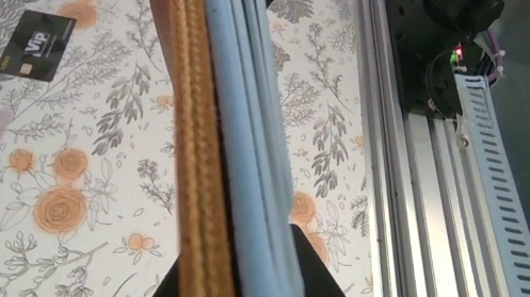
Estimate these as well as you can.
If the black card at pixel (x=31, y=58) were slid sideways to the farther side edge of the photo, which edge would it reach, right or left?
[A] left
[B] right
[B]
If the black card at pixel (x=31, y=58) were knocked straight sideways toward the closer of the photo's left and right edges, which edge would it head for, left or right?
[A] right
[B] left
[B]
